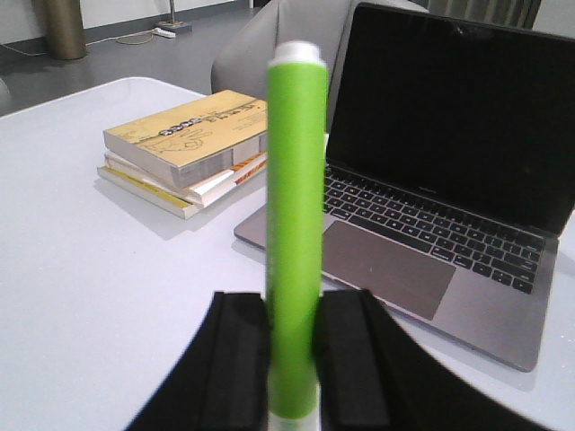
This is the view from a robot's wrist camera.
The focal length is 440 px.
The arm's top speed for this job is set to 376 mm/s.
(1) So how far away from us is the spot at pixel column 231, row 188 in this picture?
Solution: 53.4 centimeters
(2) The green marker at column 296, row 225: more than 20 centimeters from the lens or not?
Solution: Nope
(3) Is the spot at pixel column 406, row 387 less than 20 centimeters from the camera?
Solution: Yep
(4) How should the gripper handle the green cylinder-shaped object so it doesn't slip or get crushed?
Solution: Grip firmly but gently
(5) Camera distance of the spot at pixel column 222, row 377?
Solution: 8.0 centimeters
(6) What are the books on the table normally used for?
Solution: Reading
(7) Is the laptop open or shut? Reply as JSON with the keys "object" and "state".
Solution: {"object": "laptop", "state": "open"}
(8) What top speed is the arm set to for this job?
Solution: The arm's top speed is set to 376 mm/s.
